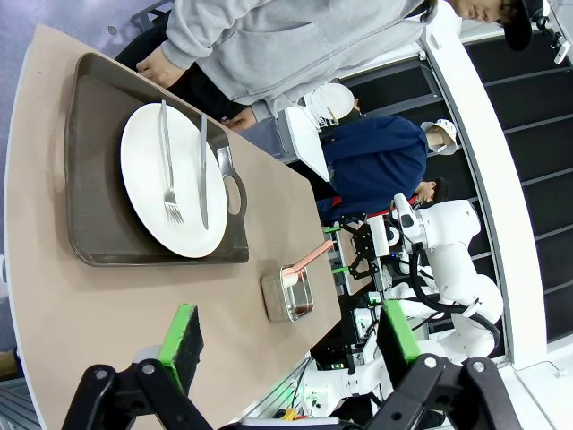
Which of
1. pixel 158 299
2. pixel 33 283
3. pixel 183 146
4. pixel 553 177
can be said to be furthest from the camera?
pixel 553 177

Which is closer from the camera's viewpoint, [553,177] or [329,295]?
[329,295]

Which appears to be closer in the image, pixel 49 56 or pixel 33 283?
pixel 33 283

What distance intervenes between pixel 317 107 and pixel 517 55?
3.48 m

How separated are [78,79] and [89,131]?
0.07 meters

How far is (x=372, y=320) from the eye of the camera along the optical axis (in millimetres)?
2302

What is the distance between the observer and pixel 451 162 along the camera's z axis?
12.316 ft

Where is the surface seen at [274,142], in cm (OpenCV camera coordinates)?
(-10.4, -69.6, 288.6)

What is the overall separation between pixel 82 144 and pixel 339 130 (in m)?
1.81

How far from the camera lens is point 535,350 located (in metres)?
3.16

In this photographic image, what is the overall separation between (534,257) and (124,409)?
448.4 centimetres

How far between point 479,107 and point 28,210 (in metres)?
4.45

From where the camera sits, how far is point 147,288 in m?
0.40

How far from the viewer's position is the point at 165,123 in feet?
1.58

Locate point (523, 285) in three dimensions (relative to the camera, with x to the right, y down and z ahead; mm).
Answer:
(2996, 824, 3284)

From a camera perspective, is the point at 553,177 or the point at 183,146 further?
the point at 553,177

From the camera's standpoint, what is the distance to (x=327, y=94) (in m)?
2.09

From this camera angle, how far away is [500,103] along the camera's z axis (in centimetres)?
335.5

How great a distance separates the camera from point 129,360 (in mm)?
336

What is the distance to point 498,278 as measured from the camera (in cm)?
349.7

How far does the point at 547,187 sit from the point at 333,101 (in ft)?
10.38

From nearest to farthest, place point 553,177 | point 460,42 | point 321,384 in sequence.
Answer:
point 321,384
point 553,177
point 460,42

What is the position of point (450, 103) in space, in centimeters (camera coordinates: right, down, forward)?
(215.1, -152.0, 369.0)
